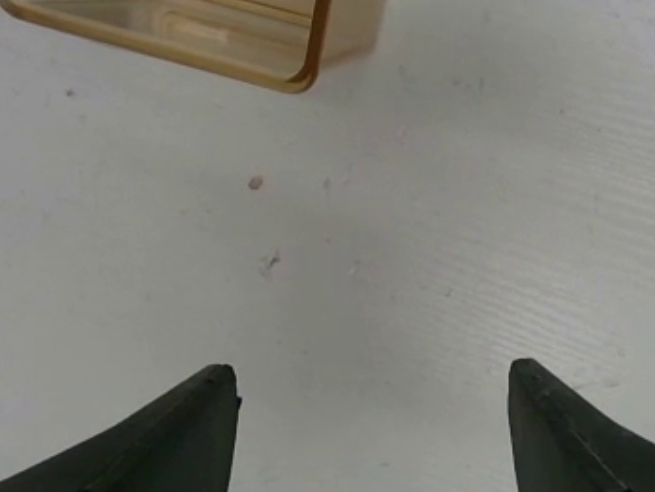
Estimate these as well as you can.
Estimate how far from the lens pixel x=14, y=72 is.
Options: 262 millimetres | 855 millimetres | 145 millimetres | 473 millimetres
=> 262 millimetres
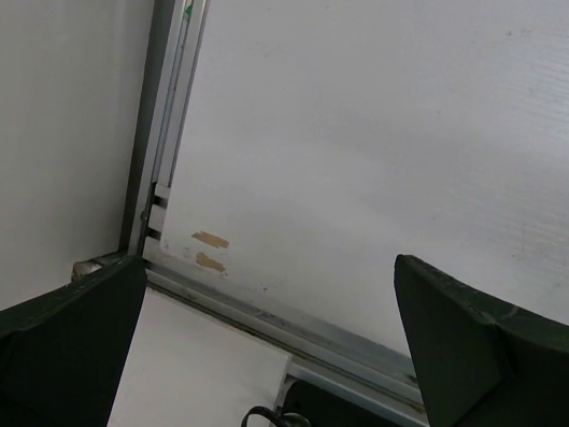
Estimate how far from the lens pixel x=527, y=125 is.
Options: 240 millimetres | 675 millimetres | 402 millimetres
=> 240 millimetres
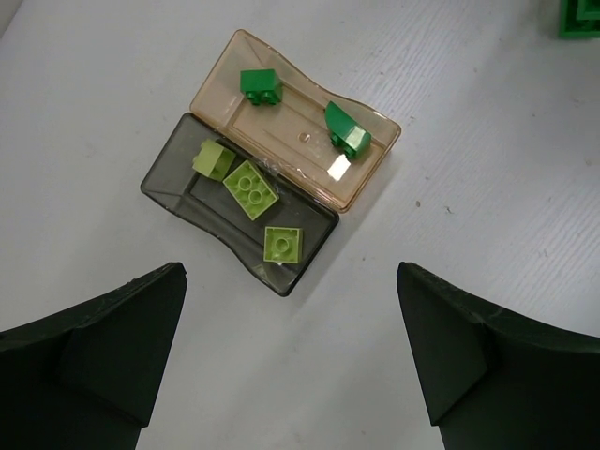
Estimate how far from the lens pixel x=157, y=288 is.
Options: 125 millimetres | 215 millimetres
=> 125 millimetres
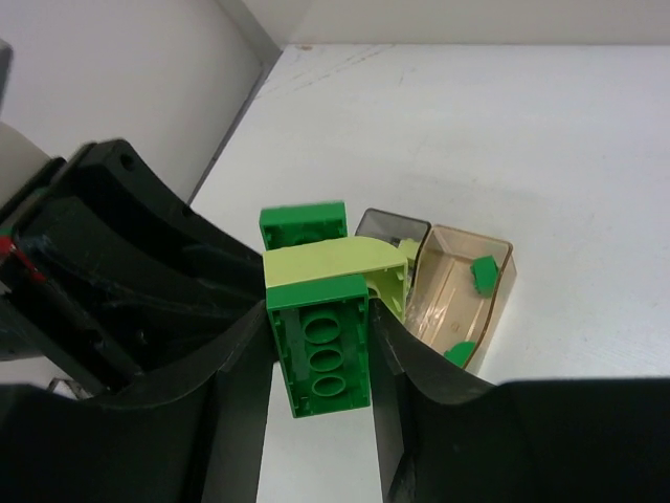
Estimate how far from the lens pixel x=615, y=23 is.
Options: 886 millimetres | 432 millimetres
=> 432 millimetres
